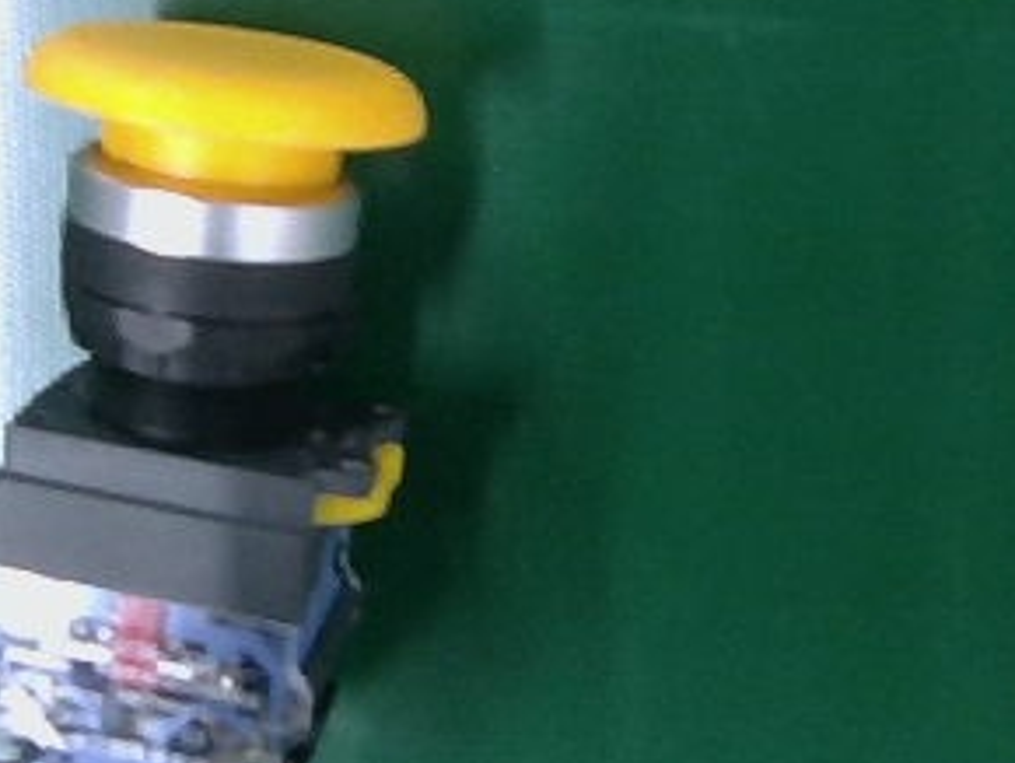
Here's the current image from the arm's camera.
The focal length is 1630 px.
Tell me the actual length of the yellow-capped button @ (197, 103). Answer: 3.7 cm.
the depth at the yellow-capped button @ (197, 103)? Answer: 14.4 cm.
